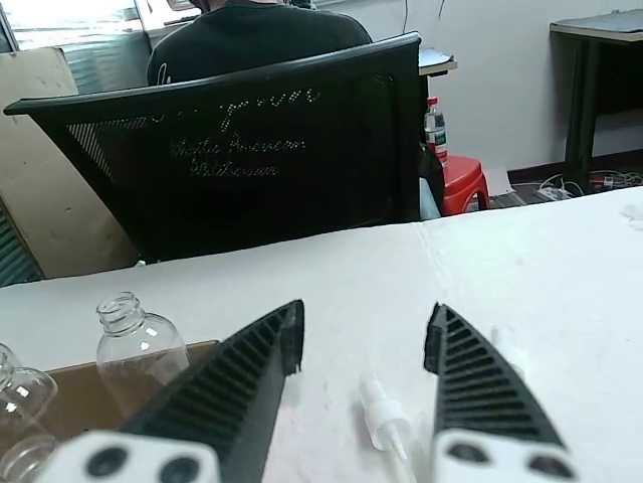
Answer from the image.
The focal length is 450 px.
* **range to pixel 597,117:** 231.4 centimeters
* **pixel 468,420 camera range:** 8.8 centimeters
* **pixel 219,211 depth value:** 63.8 centimeters
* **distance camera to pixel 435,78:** 227.5 centimeters
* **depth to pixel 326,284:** 40.9 centimeters
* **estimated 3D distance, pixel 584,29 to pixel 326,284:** 210.4 centimeters
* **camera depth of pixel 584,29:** 194.0 centimeters
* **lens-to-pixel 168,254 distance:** 71.8 centimeters
